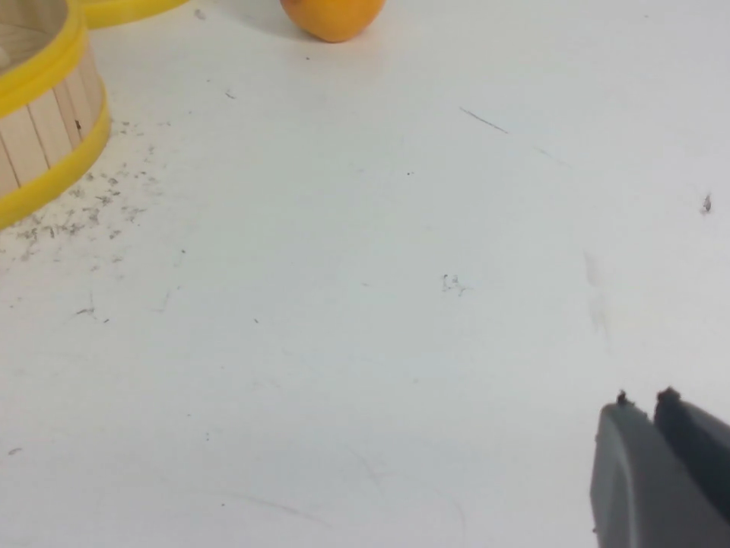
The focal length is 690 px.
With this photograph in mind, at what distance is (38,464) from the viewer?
0.244 meters

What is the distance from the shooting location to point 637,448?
0.093m

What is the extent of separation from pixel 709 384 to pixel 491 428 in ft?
0.291

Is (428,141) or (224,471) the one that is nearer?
(224,471)

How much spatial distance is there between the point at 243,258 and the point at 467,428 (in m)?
0.135

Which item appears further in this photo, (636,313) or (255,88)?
(255,88)

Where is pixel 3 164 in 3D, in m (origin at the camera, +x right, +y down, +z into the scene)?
(-0.161, -0.048, 0.312)

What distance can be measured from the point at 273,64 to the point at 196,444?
299 millimetres

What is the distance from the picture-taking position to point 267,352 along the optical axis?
280 mm

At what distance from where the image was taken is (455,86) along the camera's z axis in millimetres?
443

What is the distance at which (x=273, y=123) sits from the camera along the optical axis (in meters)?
0.412

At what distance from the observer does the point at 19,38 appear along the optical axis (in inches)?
16.71

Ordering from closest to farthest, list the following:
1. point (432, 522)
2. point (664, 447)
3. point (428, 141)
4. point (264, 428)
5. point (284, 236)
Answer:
point (664, 447) → point (432, 522) → point (264, 428) → point (284, 236) → point (428, 141)

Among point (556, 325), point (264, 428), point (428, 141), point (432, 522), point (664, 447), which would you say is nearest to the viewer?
point (664, 447)

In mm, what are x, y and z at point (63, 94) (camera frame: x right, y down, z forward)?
(-144, -85, 334)

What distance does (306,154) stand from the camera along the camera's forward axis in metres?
0.387

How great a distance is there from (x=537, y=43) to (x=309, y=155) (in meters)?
0.206

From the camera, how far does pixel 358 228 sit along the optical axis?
0.337 meters

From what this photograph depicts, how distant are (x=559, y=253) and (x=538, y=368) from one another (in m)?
0.072

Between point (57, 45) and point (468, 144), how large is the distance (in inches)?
8.54

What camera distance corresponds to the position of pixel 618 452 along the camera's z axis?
0.093 m

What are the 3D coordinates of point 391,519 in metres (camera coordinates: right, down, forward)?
(0.009, 0.081, 0.226)

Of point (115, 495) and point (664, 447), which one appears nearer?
point (664, 447)
